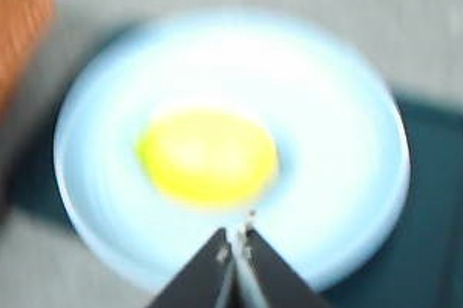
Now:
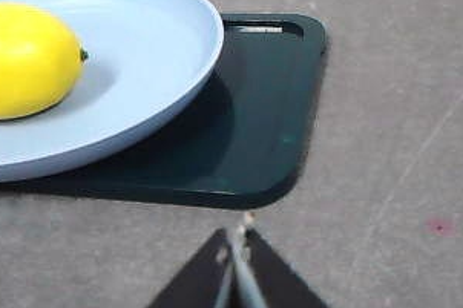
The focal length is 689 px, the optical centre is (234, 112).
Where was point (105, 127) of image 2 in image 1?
[293, 229]
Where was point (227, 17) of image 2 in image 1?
[401, 101]
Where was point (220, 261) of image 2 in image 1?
on the gripper
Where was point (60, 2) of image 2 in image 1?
[240, 50]
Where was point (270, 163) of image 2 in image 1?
[444, 304]
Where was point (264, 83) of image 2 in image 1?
[436, 194]
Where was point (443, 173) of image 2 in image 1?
out of view
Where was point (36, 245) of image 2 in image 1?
out of view
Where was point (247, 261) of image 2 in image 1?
on the gripper
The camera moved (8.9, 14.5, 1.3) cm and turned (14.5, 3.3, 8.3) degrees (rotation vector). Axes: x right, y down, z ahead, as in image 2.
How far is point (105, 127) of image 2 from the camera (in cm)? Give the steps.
Same point in image 1: (293, 229)
Lens distortion: small
Without the rotation = (293, 229) rotated by (-14.5, -3.3, -8.3) degrees = (287, 411)
Shift in y = 411 - 127 = 284 px
Pixels from centre = 411 - 112 = 299 px
Depth = (focal length * move down - pixels from centre * move ahead) / shift = (689 * 14.5 - 299 * 1.3) / 284 = (9990.5 - 388.7) / 284 = 9601.8 / 284 = 33.8 cm
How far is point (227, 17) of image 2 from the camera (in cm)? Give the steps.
Same point in image 1: (401, 101)
Lens distortion: small
Without the rotation = (401, 101) rotated by (-14.5, -3.3, -8.3) degrees = (372, 255)
Shift in y = 255 - 17 = 238 px
Pixels from centre = 255 - 112 = 143 px
Depth = (focal length * move down - pixels from centre * move ahead) / shift = (689 * 14.5 - 143 * 1.3) / 238 = (9990.5 - 185.9) / 238 = 9804.6 / 238 = 41.2 cm
